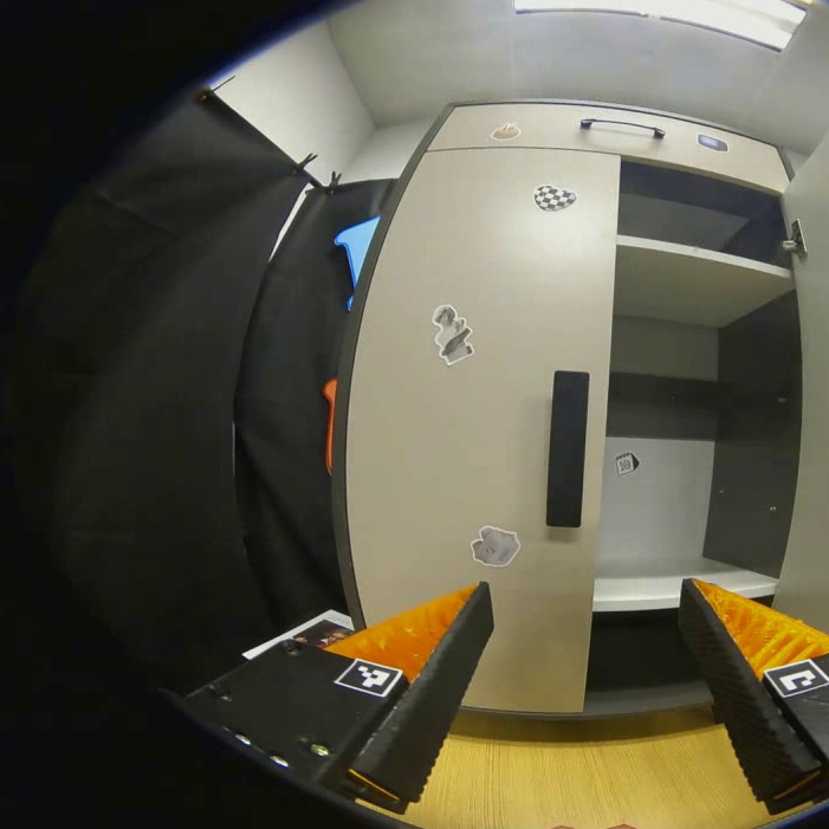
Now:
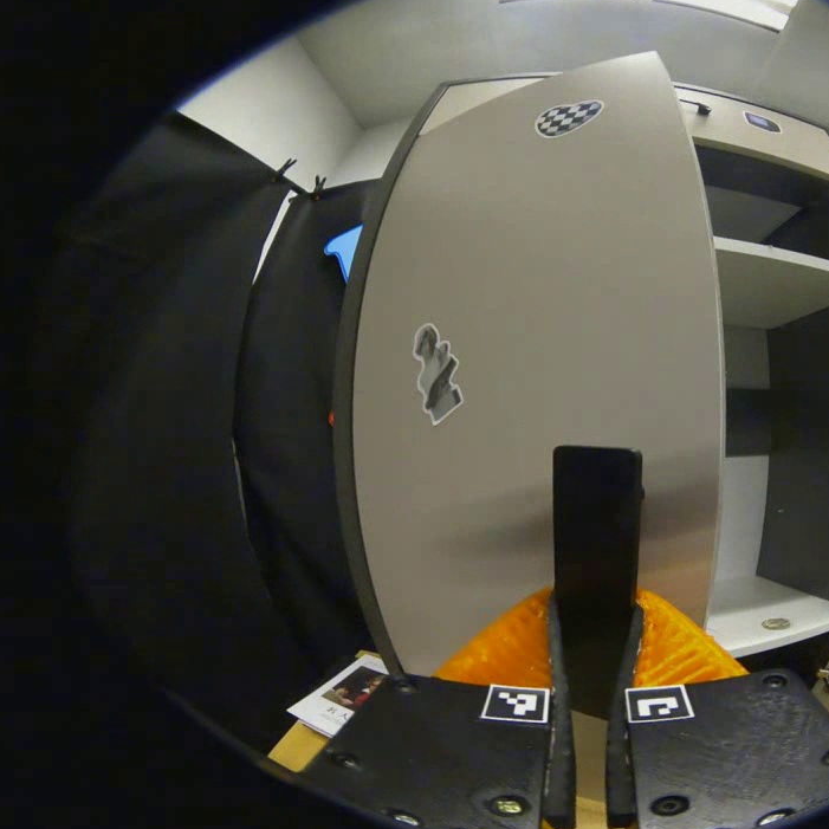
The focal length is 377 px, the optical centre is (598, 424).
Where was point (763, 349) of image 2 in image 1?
[713, 346]
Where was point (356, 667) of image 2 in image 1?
[318, 621]
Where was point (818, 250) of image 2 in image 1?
[760, 254]
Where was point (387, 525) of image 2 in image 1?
[368, 447]
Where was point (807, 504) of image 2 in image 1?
[742, 483]
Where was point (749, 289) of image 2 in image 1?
[686, 287]
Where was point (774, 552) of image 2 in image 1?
[715, 531]
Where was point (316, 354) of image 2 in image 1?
[318, 333]
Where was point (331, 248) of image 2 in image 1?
[341, 239]
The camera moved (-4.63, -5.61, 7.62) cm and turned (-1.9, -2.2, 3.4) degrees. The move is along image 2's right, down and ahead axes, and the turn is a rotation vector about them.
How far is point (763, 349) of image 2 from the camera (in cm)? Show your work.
In image 1: (713, 346)
Lens distortion: too large to triangulate
Estimated depth ≈ 57.0 cm
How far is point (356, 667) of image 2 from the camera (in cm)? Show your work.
In image 1: (318, 621)
Lens distortion: too large to triangulate
Estimated depth ≈ 44.0 cm
